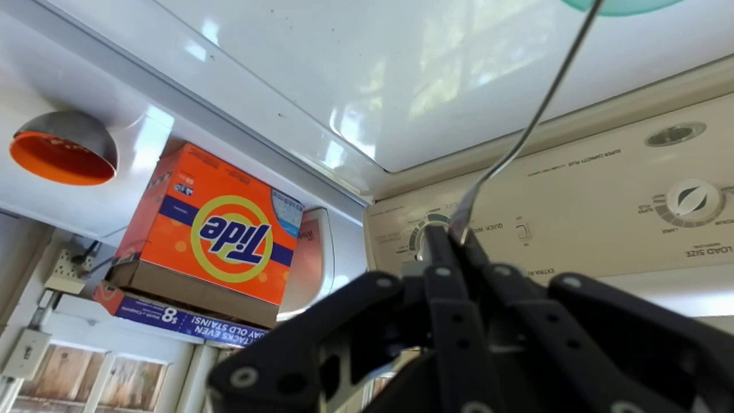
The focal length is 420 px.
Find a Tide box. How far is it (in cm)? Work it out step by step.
Position in the image: (213, 230)
Edges: (135, 210), (292, 255)
Size in the image = √((292 − 135)² + (255 − 210)²) = 163 px
Actual size ≈ 24.1 cm
Distance = focal length × actual size ÷ size in the image = 420 × 24.1 ÷ 163 = 62.1 cm
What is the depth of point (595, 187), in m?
0.452
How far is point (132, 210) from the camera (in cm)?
87.2
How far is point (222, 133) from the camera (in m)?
0.600
